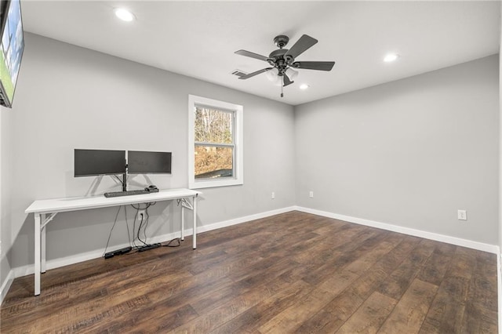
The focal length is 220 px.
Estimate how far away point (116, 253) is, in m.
2.79
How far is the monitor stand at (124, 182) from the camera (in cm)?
276.6
